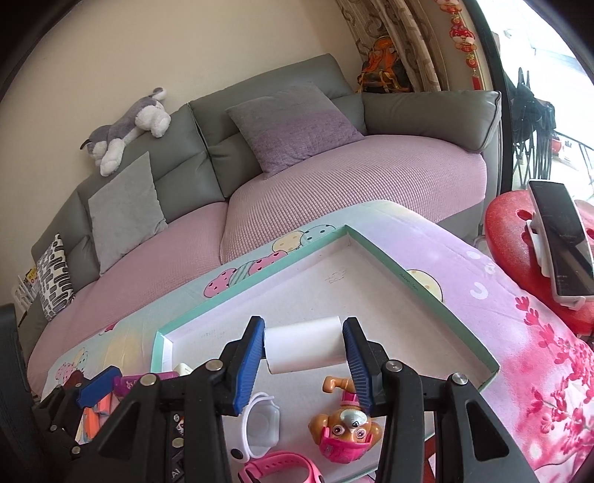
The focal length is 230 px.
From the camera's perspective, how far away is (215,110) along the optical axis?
2.639ft

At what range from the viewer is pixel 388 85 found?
0.84 metres

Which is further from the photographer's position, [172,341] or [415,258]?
[172,341]

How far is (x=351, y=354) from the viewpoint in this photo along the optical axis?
0.313ft

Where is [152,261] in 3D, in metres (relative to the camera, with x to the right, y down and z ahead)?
(-0.420, -0.002, 0.546)

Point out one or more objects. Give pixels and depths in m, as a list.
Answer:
- white charger (304, 346): 0.107 m

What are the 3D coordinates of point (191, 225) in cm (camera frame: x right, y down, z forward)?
(-35.6, -12.0, 67.6)

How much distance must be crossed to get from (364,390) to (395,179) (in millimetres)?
496

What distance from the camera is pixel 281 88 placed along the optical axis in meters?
0.81

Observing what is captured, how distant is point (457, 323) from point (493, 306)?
5.9 cm

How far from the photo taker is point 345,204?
45.2 centimetres

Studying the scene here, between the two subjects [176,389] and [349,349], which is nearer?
[176,389]

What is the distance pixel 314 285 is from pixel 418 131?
74.1 centimetres

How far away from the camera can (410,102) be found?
0.66 m

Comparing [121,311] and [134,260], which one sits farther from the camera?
[134,260]

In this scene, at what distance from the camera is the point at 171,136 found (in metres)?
0.79

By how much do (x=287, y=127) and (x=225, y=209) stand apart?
1.277 feet

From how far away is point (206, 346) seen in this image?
0.24 metres
